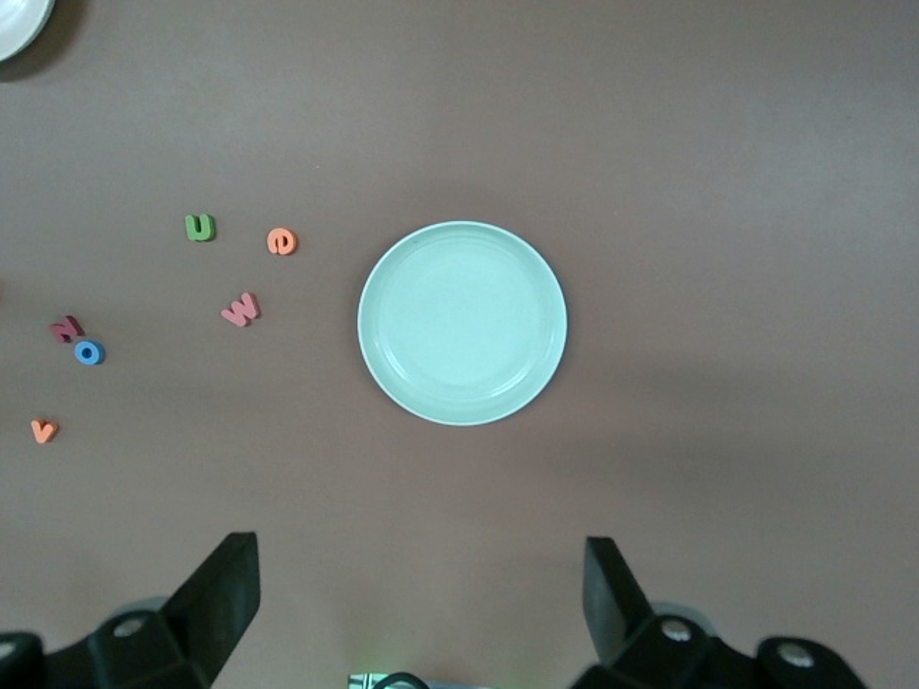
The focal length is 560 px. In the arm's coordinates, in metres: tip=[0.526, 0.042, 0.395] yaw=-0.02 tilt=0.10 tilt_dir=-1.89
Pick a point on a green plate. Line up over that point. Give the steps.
Green plate: at (463, 323)
Spot straight below the gripper: (459, 323)
Error right in the image ~ 0.003 m
Error up in the image ~ -0.001 m
Image right, in the arm's axes = (cos(yaw), sin(yaw)) = (cos(-0.02), sin(-0.02)) = (1.000, -0.020)
Image up, in the arm's axes = (-sin(yaw), cos(yaw)) = (0.020, 1.000)
Move = error right * image right + error up * image up = 0.003 * (1.000, -0.020) + (-0.001) * (0.020, 1.000) = (0.003, -0.001) m
Goal = tip + move = (0.526, 0.042) + (0.003, -0.001) = (0.529, 0.041) m
Distance to move = sqrt(0.003**2 + (-0.001)**2) = 0.003 m
Lined up before moving (within 0.02 m)? 0.003 < 0.02, so yes
